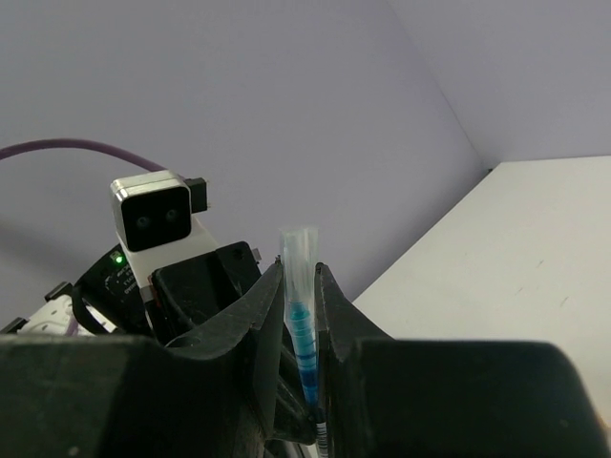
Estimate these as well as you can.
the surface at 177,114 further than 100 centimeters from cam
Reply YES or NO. NO
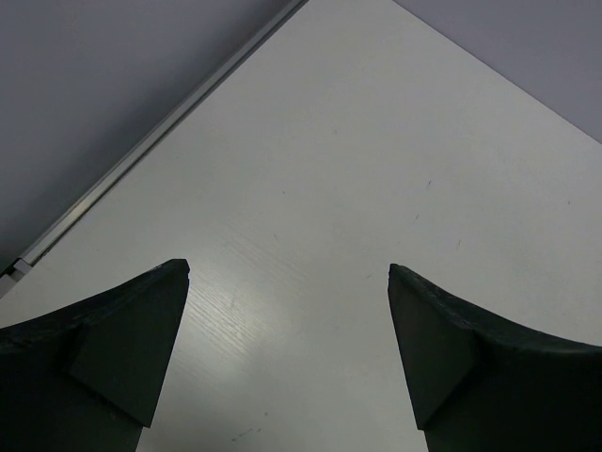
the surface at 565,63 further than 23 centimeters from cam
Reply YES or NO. YES
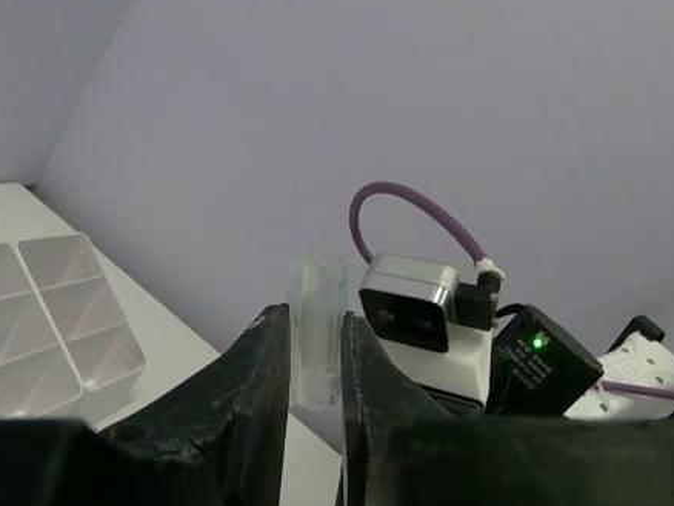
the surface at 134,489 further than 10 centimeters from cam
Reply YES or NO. NO
